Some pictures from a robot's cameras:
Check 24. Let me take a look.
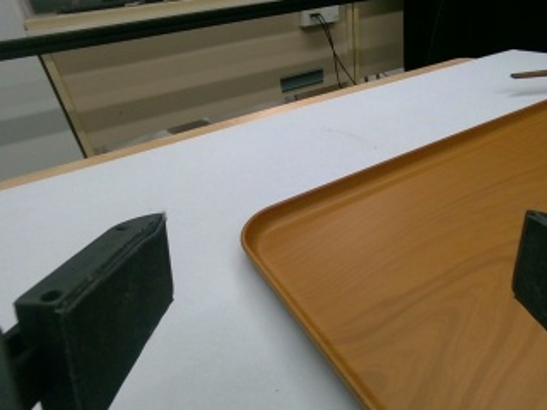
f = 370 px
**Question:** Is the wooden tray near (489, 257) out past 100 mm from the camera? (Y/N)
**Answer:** Y

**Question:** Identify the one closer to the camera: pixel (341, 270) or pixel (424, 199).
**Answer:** pixel (341, 270)

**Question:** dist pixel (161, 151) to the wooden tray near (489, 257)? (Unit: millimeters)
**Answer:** about 336 mm

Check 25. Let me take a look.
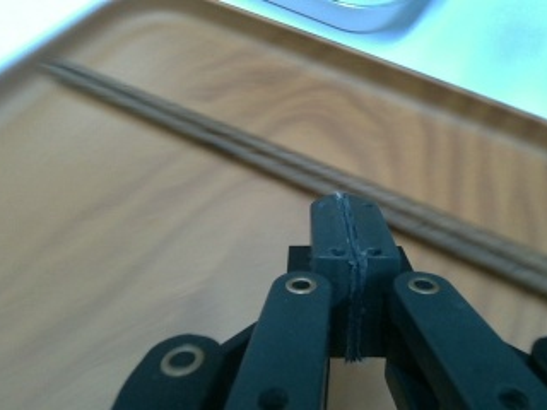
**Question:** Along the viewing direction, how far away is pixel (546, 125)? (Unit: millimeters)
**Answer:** about 141 mm

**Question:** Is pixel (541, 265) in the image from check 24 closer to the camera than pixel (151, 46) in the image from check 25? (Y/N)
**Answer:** Y

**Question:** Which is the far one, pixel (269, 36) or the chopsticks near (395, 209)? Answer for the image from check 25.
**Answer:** pixel (269, 36)

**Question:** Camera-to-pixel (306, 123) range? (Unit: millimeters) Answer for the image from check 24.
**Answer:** about 426 mm

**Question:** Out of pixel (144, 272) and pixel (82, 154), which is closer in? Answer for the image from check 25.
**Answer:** pixel (144, 272)

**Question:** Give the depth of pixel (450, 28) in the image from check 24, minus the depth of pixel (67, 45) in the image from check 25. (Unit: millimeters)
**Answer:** 1177 mm

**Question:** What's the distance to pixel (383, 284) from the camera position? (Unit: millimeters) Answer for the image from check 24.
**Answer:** about 192 mm

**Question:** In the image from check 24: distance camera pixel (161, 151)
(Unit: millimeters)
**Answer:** about 413 mm

